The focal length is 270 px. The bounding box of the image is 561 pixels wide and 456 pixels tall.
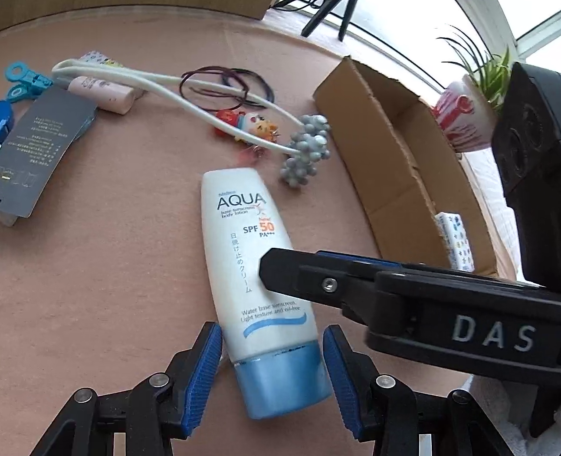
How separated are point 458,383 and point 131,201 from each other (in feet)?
1.227

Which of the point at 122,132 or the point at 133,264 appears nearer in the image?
the point at 133,264

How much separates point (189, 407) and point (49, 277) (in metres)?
0.106

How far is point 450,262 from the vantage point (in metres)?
0.163

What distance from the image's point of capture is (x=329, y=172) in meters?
0.233

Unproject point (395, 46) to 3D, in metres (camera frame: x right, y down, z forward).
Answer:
(0.346, -0.557, 0.614)

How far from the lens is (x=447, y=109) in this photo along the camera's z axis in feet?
1.395

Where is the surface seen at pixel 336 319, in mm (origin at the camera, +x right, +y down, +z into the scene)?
(39, 63, 175)

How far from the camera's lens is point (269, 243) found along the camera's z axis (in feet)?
0.446

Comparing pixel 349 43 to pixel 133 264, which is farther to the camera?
pixel 349 43

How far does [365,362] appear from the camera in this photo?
8.4 cm

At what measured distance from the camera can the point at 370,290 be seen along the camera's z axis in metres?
0.068

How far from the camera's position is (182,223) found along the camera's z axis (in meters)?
0.150

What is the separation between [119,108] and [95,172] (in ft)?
0.167

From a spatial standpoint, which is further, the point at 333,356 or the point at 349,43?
the point at 349,43

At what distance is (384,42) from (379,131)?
0.642m

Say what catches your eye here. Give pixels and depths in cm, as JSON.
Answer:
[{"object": "sunscreen tube", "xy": [254, 262], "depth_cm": 12.7}, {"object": "white neck massager", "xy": [173, 96], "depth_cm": 15.3}]

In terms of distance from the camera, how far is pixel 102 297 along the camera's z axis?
112 mm
